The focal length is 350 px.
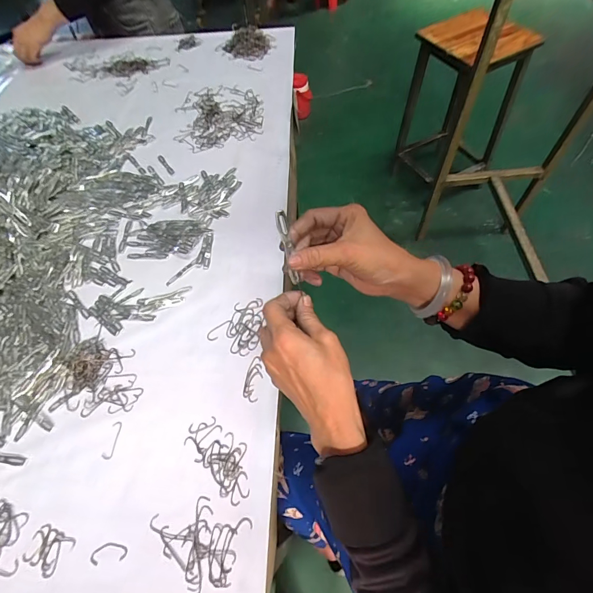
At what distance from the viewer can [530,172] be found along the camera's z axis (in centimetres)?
125.7

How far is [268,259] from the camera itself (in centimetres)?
55.8

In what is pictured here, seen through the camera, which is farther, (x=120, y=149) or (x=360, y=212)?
(x=120, y=149)

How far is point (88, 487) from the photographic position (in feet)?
1.346

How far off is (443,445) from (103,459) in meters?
0.435

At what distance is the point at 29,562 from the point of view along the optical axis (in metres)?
0.376

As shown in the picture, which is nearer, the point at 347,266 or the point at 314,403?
the point at 314,403

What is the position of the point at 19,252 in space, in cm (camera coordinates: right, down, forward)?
(-44.5, -7.1, 56.4)

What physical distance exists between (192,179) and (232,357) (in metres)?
0.362

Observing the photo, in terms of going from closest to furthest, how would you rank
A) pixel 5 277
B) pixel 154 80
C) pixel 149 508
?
1. pixel 149 508
2. pixel 5 277
3. pixel 154 80

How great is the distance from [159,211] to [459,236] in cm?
136.4

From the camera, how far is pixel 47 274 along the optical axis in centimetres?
55.3

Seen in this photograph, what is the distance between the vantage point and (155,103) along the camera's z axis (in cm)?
78.1

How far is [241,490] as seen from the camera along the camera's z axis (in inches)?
15.63

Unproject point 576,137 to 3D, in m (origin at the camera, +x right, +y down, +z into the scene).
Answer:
(0.900, -0.510, 1.127)

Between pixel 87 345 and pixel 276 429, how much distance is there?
29.5 centimetres

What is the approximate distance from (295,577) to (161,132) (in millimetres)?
1166

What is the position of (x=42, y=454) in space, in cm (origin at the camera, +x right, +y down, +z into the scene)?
(-31.1, 19.4, 43.0)

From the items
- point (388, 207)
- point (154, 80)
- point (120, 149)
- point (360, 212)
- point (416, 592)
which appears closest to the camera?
point (416, 592)

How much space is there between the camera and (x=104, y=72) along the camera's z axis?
862mm

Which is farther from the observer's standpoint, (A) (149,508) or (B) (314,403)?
(A) (149,508)

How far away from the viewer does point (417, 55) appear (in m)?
1.430

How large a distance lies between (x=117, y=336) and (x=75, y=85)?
0.754 m
